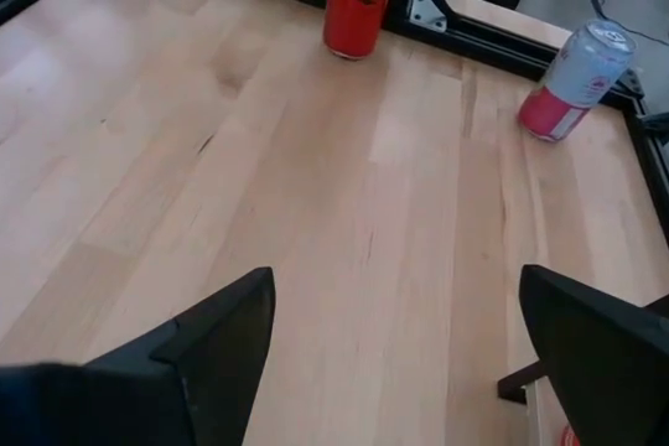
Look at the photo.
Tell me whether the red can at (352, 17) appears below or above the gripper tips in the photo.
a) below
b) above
b
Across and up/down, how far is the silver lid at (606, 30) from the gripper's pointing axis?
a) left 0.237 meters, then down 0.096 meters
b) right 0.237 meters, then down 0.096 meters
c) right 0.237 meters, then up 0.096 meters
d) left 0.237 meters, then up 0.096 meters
c
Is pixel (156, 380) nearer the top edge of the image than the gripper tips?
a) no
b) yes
a
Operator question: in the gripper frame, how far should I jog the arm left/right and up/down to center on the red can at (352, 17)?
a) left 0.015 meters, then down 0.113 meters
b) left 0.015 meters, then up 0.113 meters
b
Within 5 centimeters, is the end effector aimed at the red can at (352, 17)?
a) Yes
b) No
b
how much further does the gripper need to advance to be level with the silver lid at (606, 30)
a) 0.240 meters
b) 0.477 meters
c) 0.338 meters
c
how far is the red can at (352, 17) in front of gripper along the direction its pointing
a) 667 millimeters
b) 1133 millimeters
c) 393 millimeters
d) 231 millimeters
c
